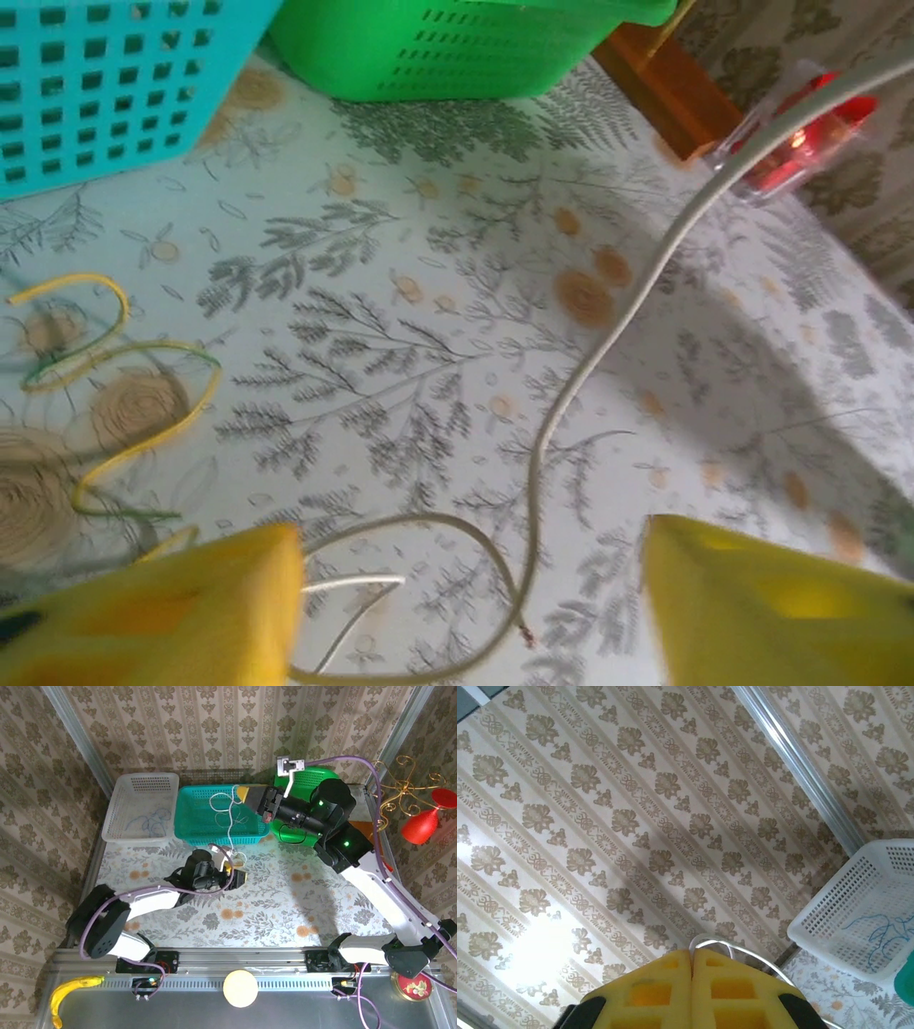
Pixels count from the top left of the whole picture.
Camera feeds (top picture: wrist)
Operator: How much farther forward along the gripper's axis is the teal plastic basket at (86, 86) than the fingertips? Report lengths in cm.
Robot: 10.6
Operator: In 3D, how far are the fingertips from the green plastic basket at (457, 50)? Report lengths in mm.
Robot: 262
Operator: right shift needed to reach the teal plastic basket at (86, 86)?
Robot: No
